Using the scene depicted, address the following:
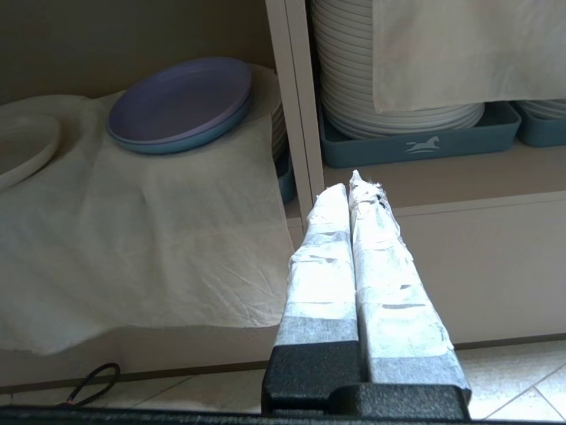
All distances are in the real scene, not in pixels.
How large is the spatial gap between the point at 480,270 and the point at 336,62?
0.334m

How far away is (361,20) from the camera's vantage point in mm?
387

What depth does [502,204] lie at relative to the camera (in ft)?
1.395

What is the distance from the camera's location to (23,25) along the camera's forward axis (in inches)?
24.94

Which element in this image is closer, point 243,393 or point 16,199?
point 16,199

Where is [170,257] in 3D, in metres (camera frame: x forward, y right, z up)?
(0.478, -0.137, -0.055)

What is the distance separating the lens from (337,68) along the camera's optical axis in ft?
1.455

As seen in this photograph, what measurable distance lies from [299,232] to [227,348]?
313 mm

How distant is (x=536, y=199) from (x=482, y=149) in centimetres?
9.3

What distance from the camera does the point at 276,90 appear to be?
509 mm

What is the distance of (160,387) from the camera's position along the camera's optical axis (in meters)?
0.740

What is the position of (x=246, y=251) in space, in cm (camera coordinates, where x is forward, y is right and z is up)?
(47.3, -4.3, -4.9)

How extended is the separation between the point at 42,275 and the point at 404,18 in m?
0.524

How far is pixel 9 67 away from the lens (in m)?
0.681

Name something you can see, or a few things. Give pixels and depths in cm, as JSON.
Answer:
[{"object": "divider", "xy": [292, 112], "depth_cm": 35.8}]

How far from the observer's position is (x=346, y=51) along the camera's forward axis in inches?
16.46

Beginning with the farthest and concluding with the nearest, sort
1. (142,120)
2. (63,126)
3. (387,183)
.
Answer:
(63,126)
(142,120)
(387,183)

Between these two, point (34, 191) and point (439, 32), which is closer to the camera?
point (439, 32)
